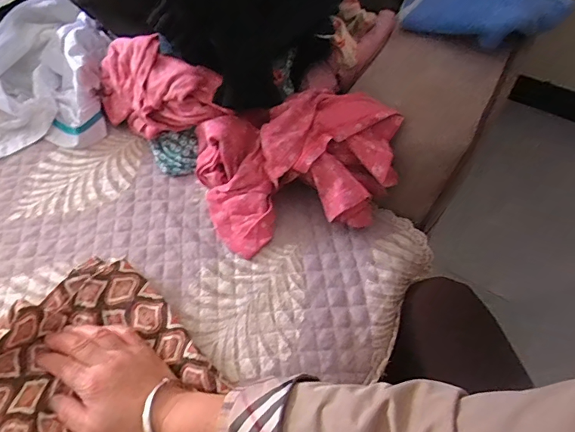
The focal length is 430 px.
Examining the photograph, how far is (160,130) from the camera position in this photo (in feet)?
2.00

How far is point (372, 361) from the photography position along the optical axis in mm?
491

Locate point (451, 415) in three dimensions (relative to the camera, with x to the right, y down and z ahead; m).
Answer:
(0.109, 0.133, 0.299)

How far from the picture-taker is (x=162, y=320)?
46.1 centimetres

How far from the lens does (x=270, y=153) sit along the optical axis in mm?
540

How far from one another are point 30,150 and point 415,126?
1.794 ft

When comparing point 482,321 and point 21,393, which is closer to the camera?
point 21,393

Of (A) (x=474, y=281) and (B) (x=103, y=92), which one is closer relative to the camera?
(B) (x=103, y=92)

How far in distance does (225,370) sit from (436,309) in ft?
0.88

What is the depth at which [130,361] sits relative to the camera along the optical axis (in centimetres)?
41.1

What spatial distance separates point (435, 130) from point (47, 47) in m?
0.61

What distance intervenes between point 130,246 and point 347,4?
0.60 m

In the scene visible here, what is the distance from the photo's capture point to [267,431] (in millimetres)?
342

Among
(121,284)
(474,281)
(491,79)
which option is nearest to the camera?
(121,284)

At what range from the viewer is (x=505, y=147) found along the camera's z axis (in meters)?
1.41

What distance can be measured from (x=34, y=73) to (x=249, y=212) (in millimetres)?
433

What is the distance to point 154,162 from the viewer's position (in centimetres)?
62.1

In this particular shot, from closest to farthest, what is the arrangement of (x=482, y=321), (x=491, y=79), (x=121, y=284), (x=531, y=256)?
(x=121, y=284) < (x=482, y=321) < (x=491, y=79) < (x=531, y=256)

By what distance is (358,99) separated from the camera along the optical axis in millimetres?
558

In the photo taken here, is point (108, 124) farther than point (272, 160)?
Yes

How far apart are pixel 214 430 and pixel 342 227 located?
29.4cm

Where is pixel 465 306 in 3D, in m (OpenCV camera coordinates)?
(0.215, 0.108, 0.537)

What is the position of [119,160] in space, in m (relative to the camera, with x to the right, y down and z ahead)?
(-0.247, -0.082, 0.626)
